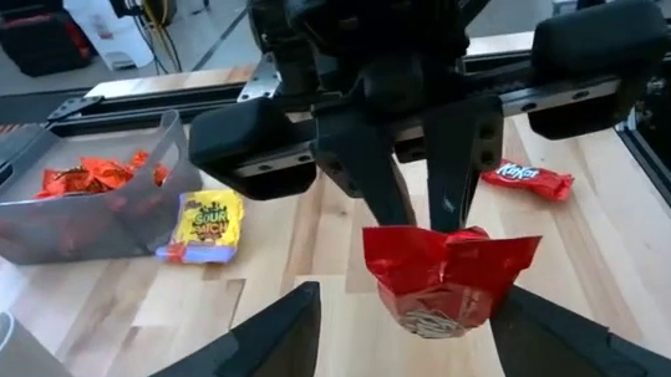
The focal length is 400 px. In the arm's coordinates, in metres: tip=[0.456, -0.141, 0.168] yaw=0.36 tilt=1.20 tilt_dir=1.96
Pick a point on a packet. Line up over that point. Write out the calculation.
Packet: pixel (447, 280)
Going straight down, the gripper lands at: (406, 297)
Error right in the picture ≈ 0.009 m
Error up in the picture ≈ -0.009 m, ignoring height (the point only appears above the landing spot because of the viewpoint)
Picture right, in the arm's axes = (cos(yaw), sin(yaw)) = (cos(0.36), sin(0.36)) = (0.936, 0.352)
Picture up, in the arm's axes = (-sin(yaw), cos(yaw)) = (-0.352, 0.936)
Move = error right × picture right + error up × picture up = 0.009 × (0.936, 0.352) + (-0.009) × (-0.352, 0.936) = (0.012, -0.005) m
Target = tip + move = (0.456, -0.141) + (0.012, -0.005) = (0.468, -0.146) m
Distance to move = √(0.012² + (-0.005)²) = 0.013 m
Lined up already (within 0.02 m)? 0.013 < 0.02, so yes
